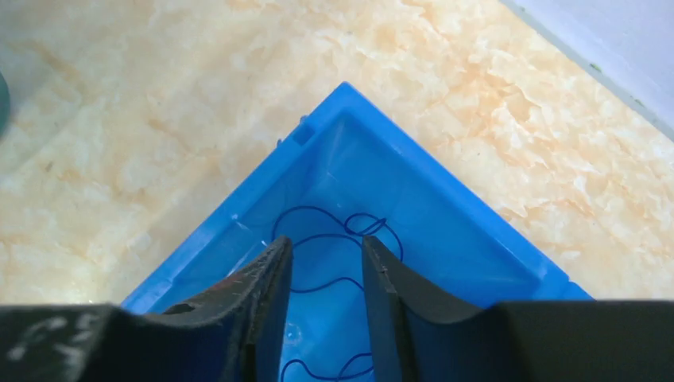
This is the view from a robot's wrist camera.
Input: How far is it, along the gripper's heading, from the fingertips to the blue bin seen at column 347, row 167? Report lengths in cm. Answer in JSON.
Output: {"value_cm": 8.1}
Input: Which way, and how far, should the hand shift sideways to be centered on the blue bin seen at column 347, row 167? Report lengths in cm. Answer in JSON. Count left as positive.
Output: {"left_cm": -1.1}
